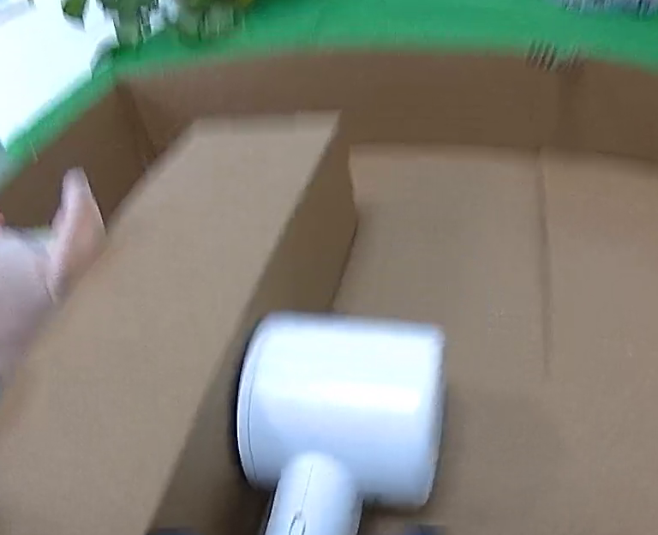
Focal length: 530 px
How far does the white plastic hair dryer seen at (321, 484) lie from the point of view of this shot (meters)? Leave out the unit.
0.136
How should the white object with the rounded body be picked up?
Grip it by its handle.
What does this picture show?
A blurry close view shows a white rounded object with a handle among brown cardboard, with a hand at the left and a green surface behind.
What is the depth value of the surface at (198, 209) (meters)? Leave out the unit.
0.208
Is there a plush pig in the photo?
No, there is no plush pig in view.
